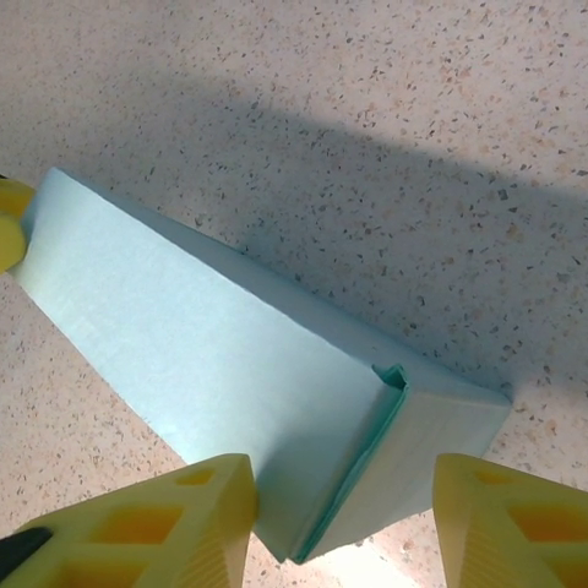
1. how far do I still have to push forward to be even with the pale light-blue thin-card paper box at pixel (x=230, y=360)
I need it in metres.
0.02 metres.
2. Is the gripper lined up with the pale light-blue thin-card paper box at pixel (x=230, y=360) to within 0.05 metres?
Yes.
